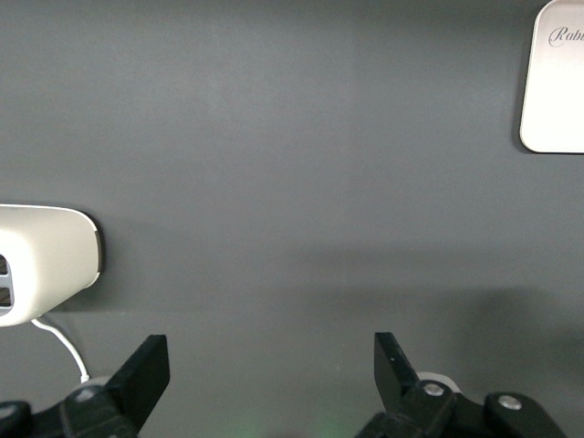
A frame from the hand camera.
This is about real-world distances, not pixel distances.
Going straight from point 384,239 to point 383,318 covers 14.3 cm.
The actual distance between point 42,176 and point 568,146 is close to 84.2 cm.
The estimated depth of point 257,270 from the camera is 59.7 cm.
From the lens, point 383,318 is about 61.6 cm away.
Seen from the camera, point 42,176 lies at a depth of 56.2 cm.
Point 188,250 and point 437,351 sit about 47.3 cm from each other.
